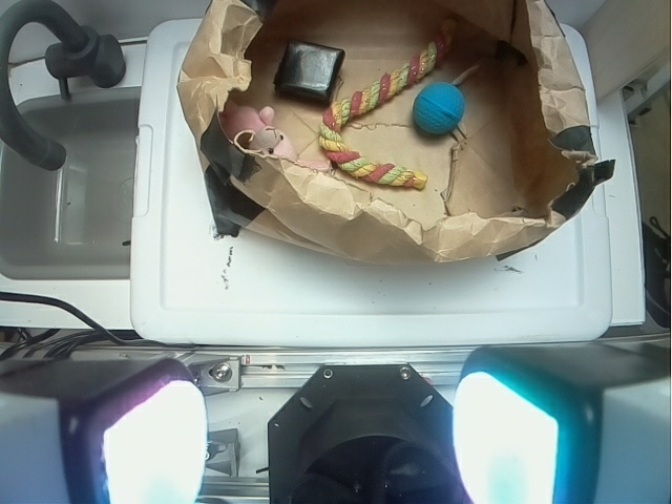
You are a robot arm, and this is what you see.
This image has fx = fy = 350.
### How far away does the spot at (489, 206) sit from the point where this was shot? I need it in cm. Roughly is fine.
29 cm from the camera.

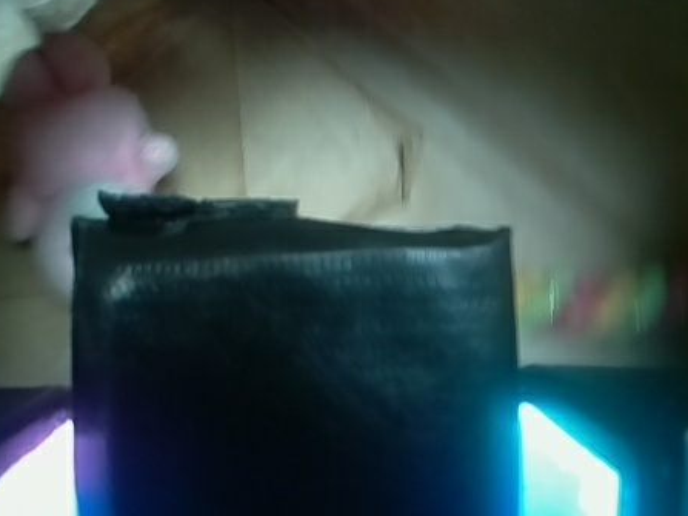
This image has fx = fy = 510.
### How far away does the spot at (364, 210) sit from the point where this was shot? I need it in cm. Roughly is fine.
17 cm from the camera.

